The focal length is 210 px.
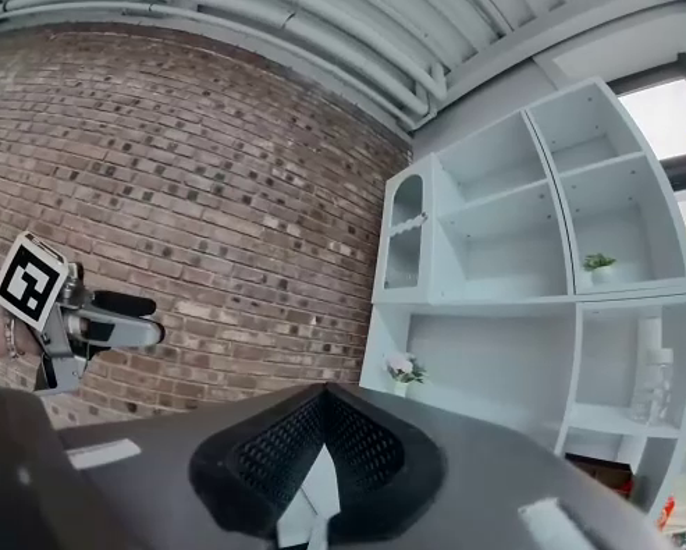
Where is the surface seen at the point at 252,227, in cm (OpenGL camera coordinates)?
(-35.8, 19.1, -78.0)

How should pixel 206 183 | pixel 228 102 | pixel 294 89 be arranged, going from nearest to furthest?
pixel 206 183 < pixel 228 102 < pixel 294 89

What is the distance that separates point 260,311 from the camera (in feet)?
2.521

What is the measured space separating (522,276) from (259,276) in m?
0.984

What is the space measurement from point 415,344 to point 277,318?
0.695 metres

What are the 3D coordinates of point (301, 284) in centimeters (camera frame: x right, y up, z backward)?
(-17.7, -4.1, -87.5)

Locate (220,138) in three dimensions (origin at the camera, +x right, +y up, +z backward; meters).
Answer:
(-0.513, 0.591, -0.723)

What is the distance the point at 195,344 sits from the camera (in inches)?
24.45

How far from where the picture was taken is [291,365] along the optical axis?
0.812 meters

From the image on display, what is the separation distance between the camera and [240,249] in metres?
0.746

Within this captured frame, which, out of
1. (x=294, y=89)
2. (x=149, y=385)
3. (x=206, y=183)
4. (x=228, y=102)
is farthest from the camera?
(x=294, y=89)

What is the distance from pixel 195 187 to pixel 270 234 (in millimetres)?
354

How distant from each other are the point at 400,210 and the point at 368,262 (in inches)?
12.19

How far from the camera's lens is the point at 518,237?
67.4 cm

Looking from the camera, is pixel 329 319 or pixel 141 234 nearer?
pixel 141 234

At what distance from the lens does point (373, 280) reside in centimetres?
109.6

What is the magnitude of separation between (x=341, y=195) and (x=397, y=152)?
682 mm

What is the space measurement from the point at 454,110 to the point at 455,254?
1.189m

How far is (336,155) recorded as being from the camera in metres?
1.052

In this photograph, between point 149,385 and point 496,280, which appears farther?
point 496,280

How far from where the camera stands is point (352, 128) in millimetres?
1150

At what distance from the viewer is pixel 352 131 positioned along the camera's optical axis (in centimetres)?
114.7
